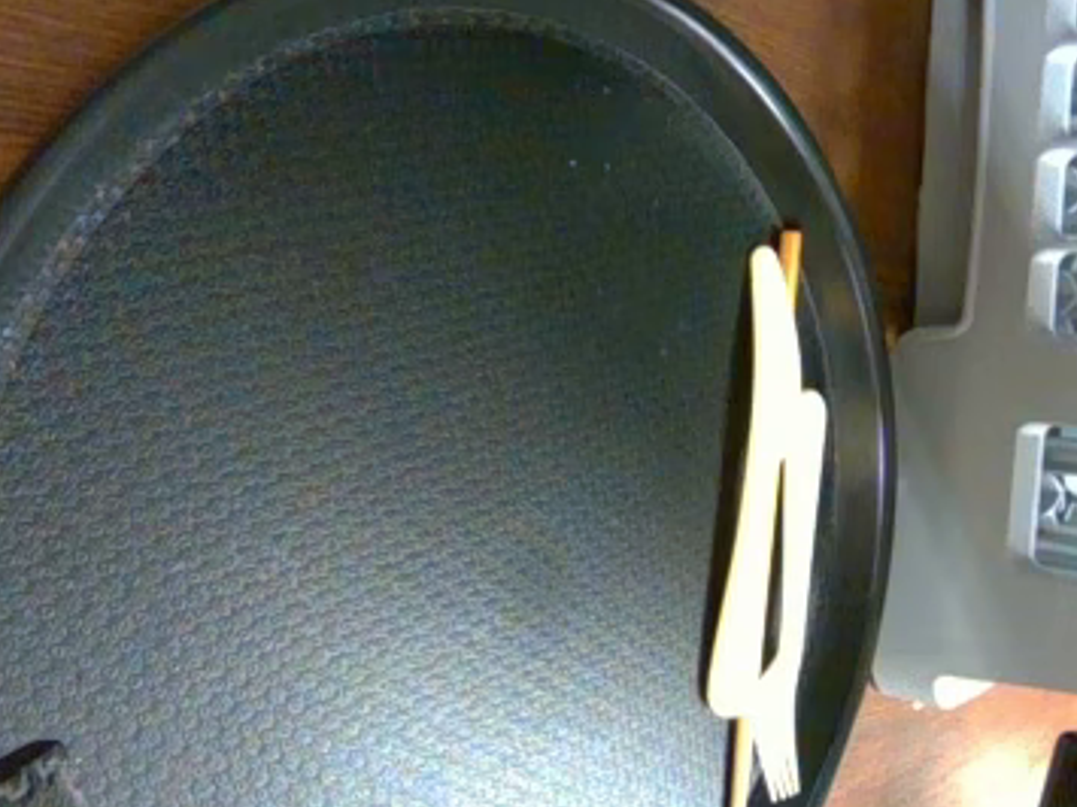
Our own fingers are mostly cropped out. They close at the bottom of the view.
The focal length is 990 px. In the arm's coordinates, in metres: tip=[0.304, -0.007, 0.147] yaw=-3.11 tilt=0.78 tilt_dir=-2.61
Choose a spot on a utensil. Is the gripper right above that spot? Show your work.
Utensil: at (750, 505)
Spot straight below the gripper: (85, 532)
Gap right in the picture ≈ 0.235 m
Gap up in the picture ≈ -0.018 m (as if seen from straight overhead; perspective puts the point's pixel above the landing spot)
Picture right, in the arm's axes = (cos(yaw), sin(yaw)) = (cos(-3.11), sin(-3.11)) = (-1.000, -0.032)
Picture up, in the arm's axes = (-sin(yaw), cos(yaw)) = (0.032, -1.000)
Move = gap right × picture right + gap up × picture up = 0.235 × (-1.000, -0.032) + (-0.018) × (0.032, -1.000) = (-0.236, 0.010) m
Goal = tip + move = (0.304, -0.007) + (-0.236, 0.010) = (0.068, 0.003) m
Length of the move = √((-0.236)² + 0.010²) = 0.236 m
Lined up (within 0.02 m)? 0.236 ≥ 0.02, so no
